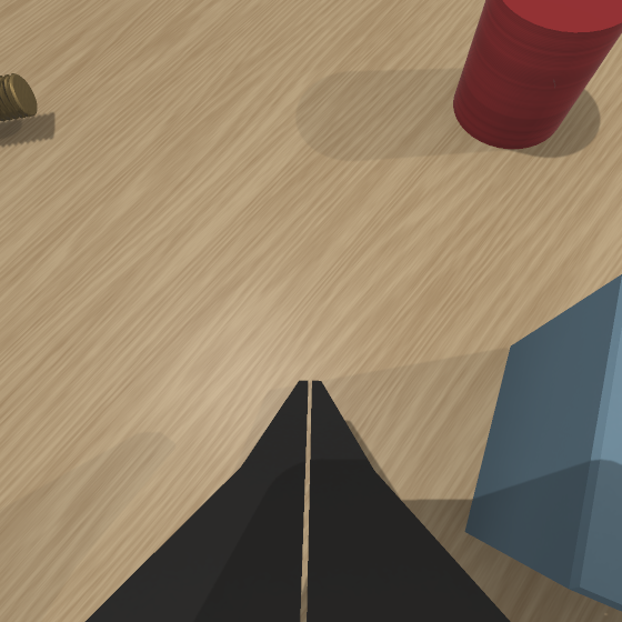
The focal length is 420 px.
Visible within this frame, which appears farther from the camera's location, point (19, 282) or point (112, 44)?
point (112, 44)

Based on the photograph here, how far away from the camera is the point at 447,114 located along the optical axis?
175 millimetres

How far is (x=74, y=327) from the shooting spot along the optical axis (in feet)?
0.497

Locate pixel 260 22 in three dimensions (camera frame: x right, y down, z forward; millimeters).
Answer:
(-24, -137, 199)

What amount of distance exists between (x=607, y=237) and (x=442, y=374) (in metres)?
0.081

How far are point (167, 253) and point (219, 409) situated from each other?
0.063 m

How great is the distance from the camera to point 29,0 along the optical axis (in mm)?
213

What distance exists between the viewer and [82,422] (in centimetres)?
14.0

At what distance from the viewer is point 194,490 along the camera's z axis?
5.15 inches

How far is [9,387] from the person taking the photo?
145 millimetres

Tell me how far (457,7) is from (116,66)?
6.34 inches

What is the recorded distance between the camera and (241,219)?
163mm

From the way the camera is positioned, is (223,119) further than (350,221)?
Yes

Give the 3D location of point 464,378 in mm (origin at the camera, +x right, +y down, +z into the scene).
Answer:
(51, 22, 138)

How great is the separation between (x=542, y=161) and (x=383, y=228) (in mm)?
69

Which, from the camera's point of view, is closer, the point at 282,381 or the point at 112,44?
the point at 282,381

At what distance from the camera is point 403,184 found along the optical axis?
0.539 ft
